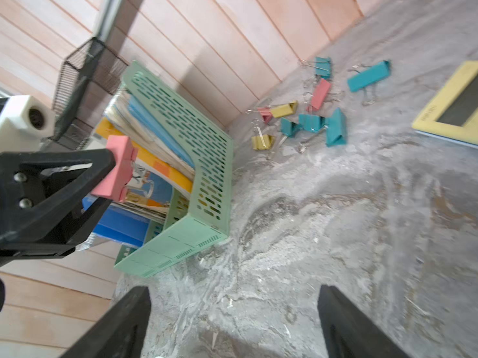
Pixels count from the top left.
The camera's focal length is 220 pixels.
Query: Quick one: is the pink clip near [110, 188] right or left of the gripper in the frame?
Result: left
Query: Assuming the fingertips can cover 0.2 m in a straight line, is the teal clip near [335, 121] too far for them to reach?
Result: yes
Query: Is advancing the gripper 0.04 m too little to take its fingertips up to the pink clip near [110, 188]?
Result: yes
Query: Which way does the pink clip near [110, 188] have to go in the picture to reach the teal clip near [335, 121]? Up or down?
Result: up
